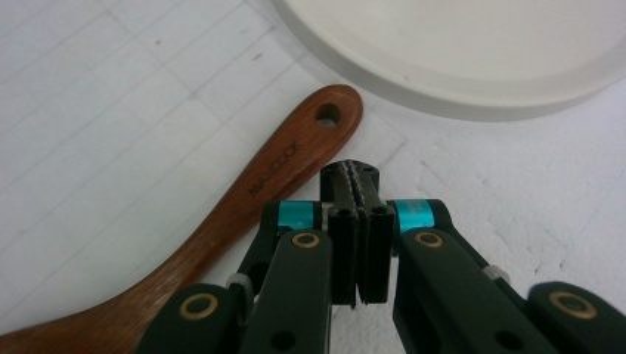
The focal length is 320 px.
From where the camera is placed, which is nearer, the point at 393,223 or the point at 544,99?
the point at 393,223

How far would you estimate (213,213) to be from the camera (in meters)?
0.115

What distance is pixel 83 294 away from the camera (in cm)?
11.2

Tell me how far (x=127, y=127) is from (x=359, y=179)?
99mm

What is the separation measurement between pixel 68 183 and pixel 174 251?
2.06 inches

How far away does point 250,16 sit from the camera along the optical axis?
0.144 meters

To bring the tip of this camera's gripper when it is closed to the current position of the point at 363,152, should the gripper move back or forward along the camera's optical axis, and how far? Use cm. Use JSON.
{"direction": "forward", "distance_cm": 1.9}

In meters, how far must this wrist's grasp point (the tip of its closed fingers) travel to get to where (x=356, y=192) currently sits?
0.026

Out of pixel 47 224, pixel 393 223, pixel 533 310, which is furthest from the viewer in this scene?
pixel 47 224

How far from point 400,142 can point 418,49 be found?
3.9 cm

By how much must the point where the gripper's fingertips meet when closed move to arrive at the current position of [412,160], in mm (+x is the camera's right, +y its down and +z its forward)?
(32, -15, 18)

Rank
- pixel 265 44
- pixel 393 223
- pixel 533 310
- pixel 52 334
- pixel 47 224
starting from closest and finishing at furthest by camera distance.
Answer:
pixel 533 310 → pixel 393 223 → pixel 52 334 → pixel 47 224 → pixel 265 44

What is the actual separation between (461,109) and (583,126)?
0.058 m

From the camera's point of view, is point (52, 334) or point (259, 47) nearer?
point (52, 334)

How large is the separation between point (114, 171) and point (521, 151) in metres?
0.166

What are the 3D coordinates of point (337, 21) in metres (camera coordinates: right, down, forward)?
(0.011, -0.065, 0.132)

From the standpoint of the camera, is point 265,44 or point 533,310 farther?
point 265,44

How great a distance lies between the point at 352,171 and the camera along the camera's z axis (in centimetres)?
9.5

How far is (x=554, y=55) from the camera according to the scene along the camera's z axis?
13.3 centimetres

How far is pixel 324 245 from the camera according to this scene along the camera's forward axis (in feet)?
0.228

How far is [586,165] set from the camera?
13.3 centimetres

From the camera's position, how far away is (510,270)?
4.74 inches

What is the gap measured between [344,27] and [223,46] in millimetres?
53

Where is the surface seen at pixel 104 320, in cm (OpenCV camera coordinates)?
(-6.1, 4.2, 9.3)

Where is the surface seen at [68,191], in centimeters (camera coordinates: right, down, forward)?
(-9.3, 0.5, 12.2)

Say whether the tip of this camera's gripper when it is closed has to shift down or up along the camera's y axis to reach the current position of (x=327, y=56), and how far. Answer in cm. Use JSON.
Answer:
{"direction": "up", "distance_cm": 6.0}

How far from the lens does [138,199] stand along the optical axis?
0.401 feet
